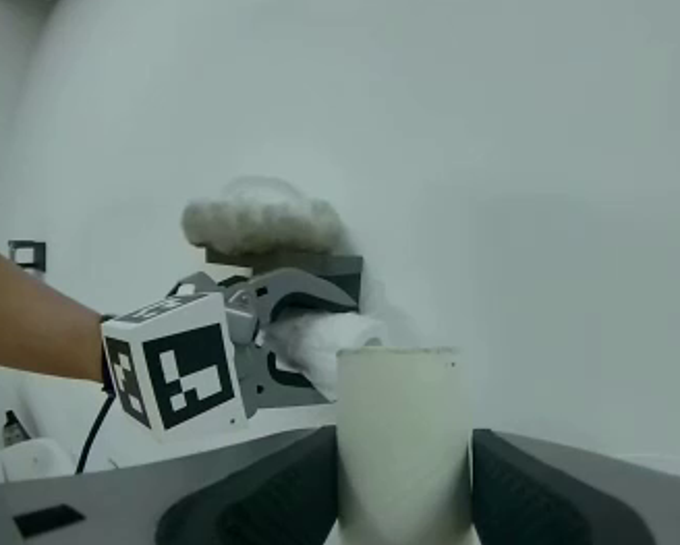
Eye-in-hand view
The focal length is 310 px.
camera depth of the spot at column 282, row 405: 26 centimeters
camera depth of the pale cardboard tube located at column 403, row 498: 9 centimeters
camera depth of the spot at column 591, row 160: 26 centimeters
